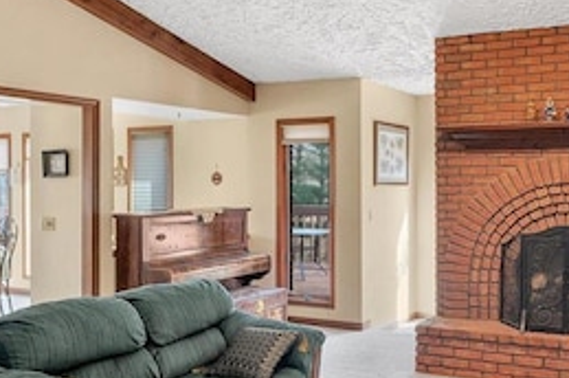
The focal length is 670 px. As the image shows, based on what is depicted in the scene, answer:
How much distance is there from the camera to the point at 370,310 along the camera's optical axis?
657 centimetres

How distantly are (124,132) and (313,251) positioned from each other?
2733 millimetres

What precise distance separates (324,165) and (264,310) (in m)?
1.60

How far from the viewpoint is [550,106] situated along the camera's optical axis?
4635 millimetres

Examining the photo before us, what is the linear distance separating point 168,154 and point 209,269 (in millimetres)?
2294

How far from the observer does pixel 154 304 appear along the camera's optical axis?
3681 millimetres

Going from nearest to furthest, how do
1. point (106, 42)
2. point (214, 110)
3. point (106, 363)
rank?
1. point (106, 363)
2. point (106, 42)
3. point (214, 110)

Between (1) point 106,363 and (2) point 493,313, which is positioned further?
(2) point 493,313

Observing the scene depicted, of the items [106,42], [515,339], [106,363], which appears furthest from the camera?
[106,42]

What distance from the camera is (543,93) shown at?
4.71 m

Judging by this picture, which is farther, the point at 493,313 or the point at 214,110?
the point at 214,110

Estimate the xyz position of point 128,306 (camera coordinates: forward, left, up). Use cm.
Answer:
(356, 75, -58)

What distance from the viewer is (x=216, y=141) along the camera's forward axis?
7407 millimetres

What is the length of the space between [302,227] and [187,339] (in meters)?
3.29

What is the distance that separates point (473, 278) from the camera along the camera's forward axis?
4996 mm

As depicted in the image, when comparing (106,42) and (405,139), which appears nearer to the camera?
(106,42)

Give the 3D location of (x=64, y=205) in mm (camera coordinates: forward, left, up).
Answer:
(6125, 1810, -132)

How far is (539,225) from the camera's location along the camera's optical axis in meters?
4.73

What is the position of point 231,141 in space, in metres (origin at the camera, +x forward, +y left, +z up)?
(7.29, 0.51, 0.50)

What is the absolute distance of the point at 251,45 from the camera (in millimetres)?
5955

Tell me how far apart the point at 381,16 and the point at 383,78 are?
1469 mm

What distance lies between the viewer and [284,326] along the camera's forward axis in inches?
152

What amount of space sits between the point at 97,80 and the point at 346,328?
10.3 ft
